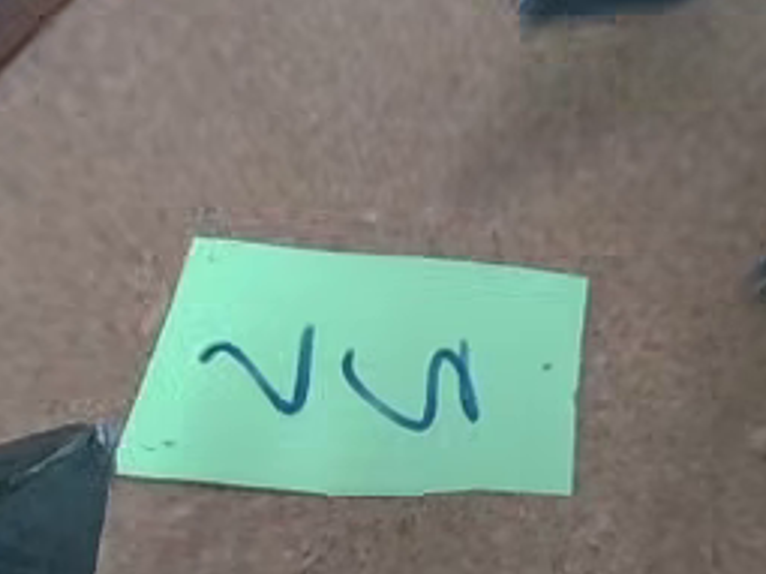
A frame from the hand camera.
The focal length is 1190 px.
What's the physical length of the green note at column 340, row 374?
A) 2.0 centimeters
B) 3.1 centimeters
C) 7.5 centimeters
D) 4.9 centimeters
C)
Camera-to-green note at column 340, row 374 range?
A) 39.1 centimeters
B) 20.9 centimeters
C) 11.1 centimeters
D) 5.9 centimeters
B)
